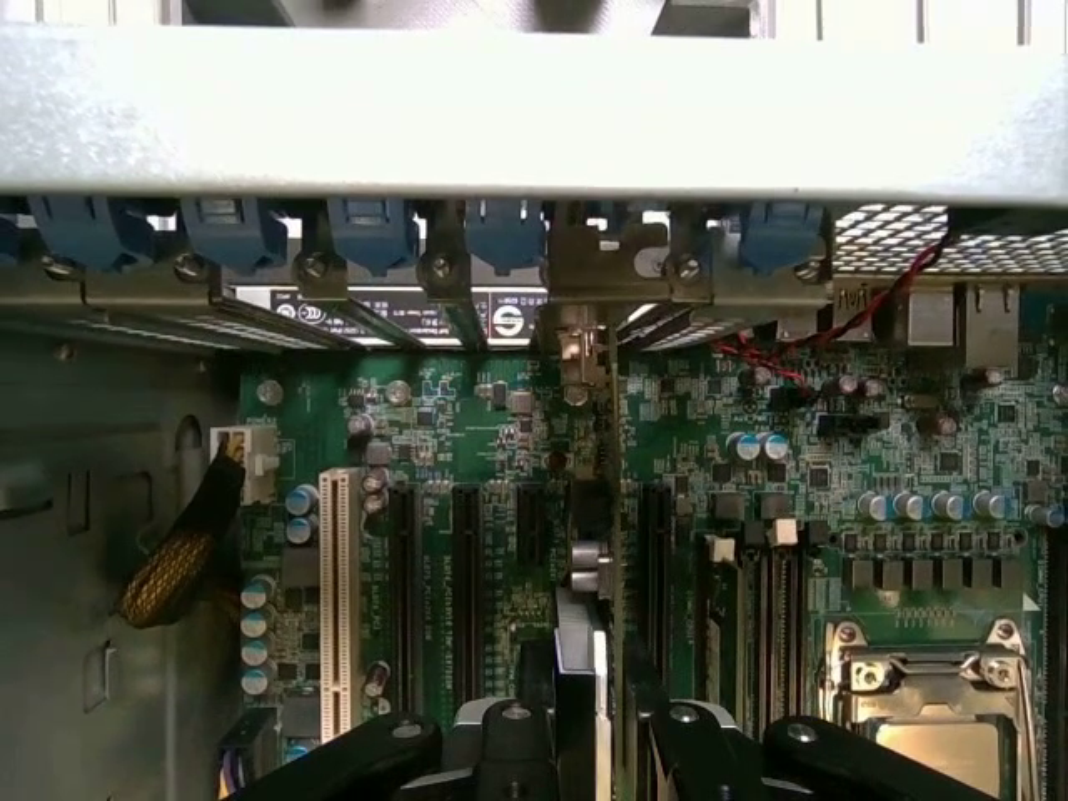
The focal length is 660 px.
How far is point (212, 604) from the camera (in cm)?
20.3
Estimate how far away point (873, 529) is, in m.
0.222
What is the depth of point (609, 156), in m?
0.067
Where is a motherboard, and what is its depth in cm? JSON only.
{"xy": [825, 538], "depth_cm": 20.2}
